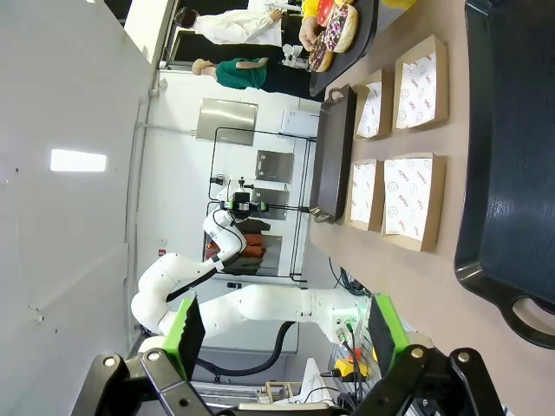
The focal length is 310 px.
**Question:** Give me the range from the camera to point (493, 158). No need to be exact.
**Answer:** 31 centimeters.

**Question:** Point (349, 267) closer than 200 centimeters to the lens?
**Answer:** Yes.

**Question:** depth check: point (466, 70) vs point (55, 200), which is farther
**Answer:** Point (55, 200).

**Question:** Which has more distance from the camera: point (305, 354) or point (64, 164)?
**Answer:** Point (305, 354).

